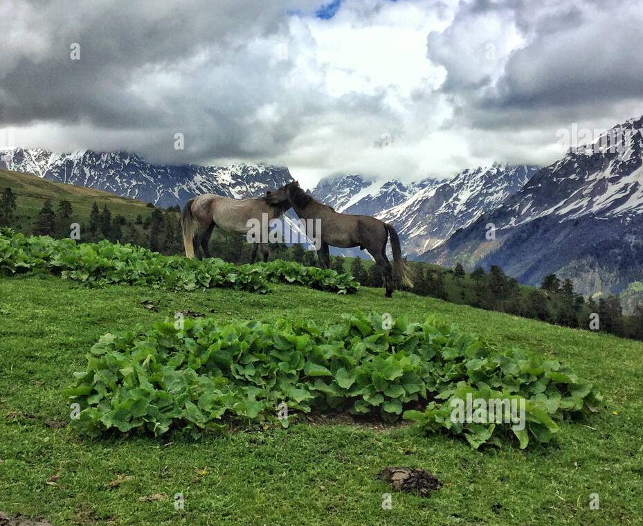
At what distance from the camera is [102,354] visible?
12817mm

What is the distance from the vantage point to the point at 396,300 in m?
24.1

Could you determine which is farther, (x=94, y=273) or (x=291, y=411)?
(x=94, y=273)

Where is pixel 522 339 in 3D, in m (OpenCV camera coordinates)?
(5.63, 2.15, 18.68)

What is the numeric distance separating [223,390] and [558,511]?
557 centimetres

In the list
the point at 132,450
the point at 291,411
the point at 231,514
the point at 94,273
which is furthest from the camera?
the point at 94,273

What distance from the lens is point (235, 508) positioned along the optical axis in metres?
8.18

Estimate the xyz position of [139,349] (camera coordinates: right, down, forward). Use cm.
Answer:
(-340, 161, 1200)

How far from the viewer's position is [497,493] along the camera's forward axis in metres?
9.03

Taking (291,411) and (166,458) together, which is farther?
(291,411)

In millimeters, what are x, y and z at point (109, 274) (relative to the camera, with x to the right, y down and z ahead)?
(-6957, 380, 21083)

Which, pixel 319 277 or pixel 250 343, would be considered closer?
pixel 250 343

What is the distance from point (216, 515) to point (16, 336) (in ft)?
27.7

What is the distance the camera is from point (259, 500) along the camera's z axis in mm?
8413

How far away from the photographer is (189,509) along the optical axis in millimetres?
8066

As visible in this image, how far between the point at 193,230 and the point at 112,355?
17540 millimetres

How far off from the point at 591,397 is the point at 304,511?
6.78 metres

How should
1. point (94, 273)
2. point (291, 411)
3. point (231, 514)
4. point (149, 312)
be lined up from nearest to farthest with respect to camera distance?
point (231, 514)
point (291, 411)
point (149, 312)
point (94, 273)

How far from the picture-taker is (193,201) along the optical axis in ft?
93.4

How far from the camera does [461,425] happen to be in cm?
1072

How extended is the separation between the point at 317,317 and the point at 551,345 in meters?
6.43

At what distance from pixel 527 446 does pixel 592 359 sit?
23.9ft

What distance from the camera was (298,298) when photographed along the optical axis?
21645 millimetres
